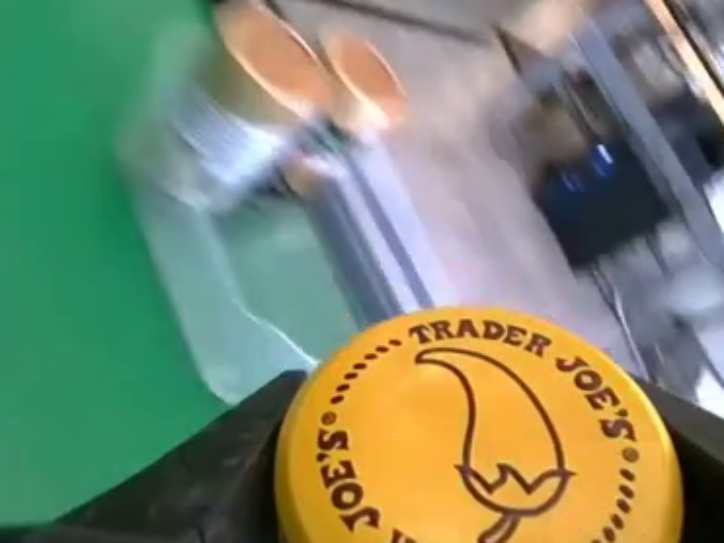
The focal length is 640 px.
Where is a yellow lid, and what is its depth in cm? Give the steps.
Pixel: (481, 489)
Endpoints: (278, 476), (678, 476)
Apparent span = 678 - 278 = 400 px
Real span ≈ 4.6 cm
Depth = focal length * real span / apparent span = 640 * 4.6 / 400 = 7.4 cm
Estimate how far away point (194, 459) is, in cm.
7.2
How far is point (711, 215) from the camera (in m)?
2.577
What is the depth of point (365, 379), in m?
0.083
